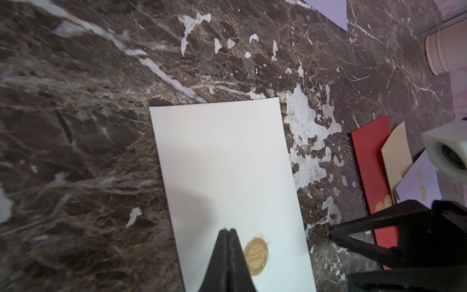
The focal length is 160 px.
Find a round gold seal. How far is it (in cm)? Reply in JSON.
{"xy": [255, 252], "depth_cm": 12.7}
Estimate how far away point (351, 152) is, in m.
0.203
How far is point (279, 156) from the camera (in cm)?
14.7
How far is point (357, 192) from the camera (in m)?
0.201
